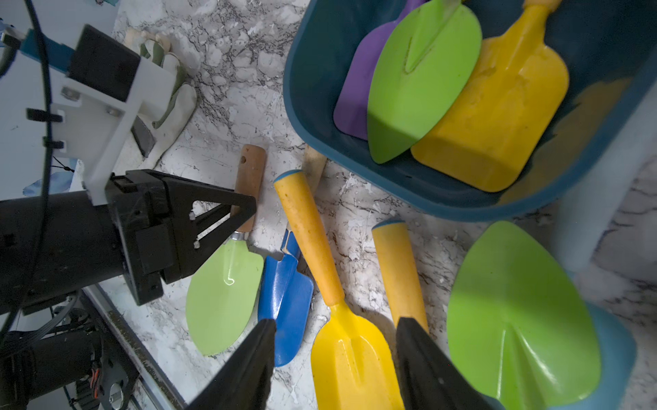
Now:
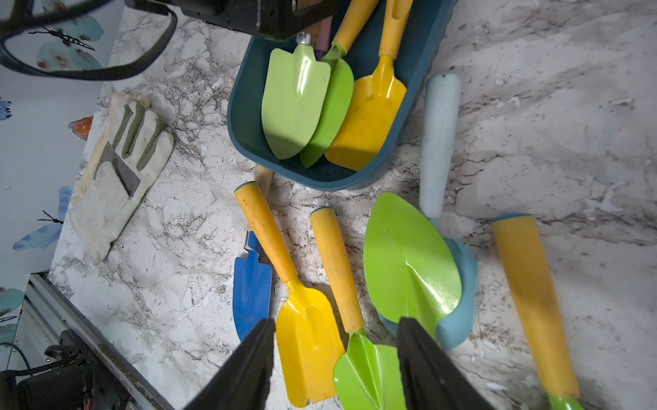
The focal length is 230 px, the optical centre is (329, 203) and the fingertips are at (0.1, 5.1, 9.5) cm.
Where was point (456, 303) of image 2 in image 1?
[583, 393]
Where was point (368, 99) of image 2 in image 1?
[486, 73]
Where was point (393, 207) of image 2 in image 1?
[509, 243]
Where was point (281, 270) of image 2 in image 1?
[327, 291]
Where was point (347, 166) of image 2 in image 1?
[444, 171]
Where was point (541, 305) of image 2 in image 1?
out of view
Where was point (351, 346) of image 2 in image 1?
out of view
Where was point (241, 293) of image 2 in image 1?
[270, 298]
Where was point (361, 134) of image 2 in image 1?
[467, 125]
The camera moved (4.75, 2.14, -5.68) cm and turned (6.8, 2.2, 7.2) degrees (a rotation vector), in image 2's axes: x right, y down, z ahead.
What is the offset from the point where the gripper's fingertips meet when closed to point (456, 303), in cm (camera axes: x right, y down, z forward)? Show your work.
In image 1: (583, 393)
Lens distortion: small
Without the rotation = (583, 393) rotated by (-6.8, -2.2, -7.2) degrees = (613, 397)
Shift in x = 613 − 456 = 157 px
Pixels from centre = 613 − 329 = 284 px
Depth = (focal length × move right − pixels from centre × move ahead) / shift = (230 × 4.75 − 284 × (-5.68)) / 157 = (1092.5 − (-1613.12)) / 157 = 2705.62 / 157 = 17.2 cm
Right of the camera ≈ 9.5 cm
Down from the camera ≈ 7.0 cm
From the fingertips = (right, down, depth) − fingertips = (9.5, 7.0, 17.2) − (0.1, 5.1, 9.5) = (9.4, 1.9, 7.7) cm
If I closed now, would that point be between the fingertips? no
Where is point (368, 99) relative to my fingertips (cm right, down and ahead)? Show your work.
In image 1: (486, 73)
Lens distortion: small
Without the rotation = (486, 73) rotated by (-6.8, -2.2, -7.2) degrees = (450, 93)
Shift in x = 450 − 368 = 82 px
Pixels from centre = 450 − 329 = 121 px
Depth = (focal length × move right − pixels from centre × move ahead) / shift = (230 × 4.75 − 121 × (-5.68)) / 82 = (1092.5 − (-687.28)) / 82 = 1779.78 / 82 = 21.7 cm
Right of the camera ≈ 3.7 cm
Down from the camera ≈ -9.2 cm
From the fingertips = (right, down, depth) − fingertips = (3.7, -9.2, 21.7) − (0.1, 5.1, 9.5) = (3.6, -14.3, 12.2) cm
If I closed now, would that point be between the fingertips? no
